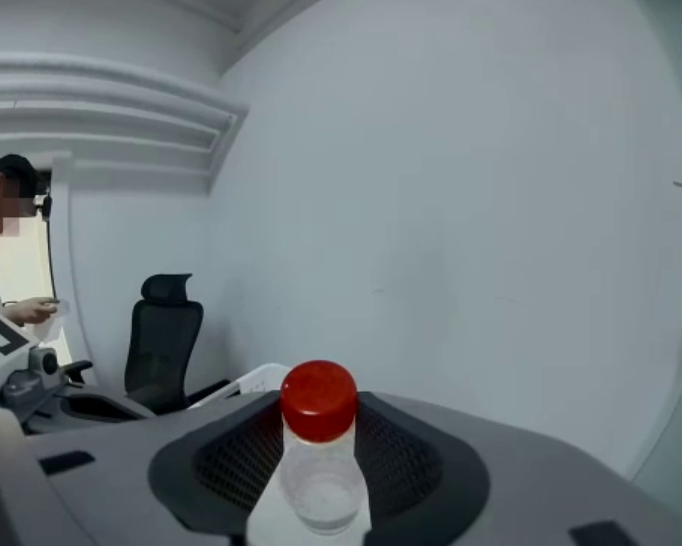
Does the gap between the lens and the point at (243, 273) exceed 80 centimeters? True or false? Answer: true
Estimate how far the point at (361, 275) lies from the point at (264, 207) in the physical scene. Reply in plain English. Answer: About 64 centimeters, straight-line.
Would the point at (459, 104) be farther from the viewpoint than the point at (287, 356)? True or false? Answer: false
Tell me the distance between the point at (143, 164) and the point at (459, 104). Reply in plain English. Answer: Close to 166 centimeters.
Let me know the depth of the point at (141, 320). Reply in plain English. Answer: Close to 98 centimeters.
